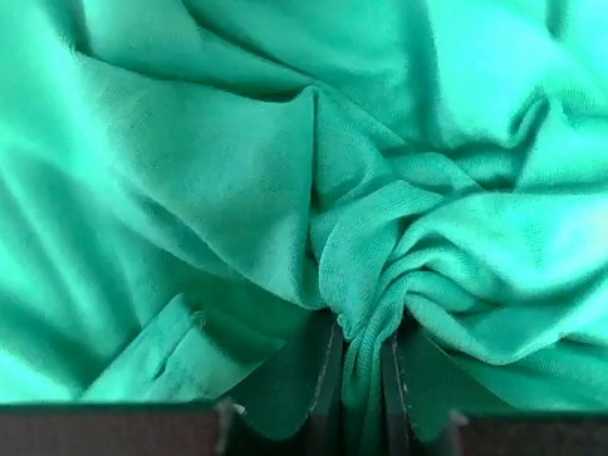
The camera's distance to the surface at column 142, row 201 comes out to 128 millimeters.
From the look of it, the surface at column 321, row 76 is 123 millimeters from the camera.
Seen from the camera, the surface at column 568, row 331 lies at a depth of 117 millimeters.
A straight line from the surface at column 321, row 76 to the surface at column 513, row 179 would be 46 millimeters long.
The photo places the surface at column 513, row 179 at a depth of 118 millimeters.
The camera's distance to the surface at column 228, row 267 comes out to 130 millimeters.
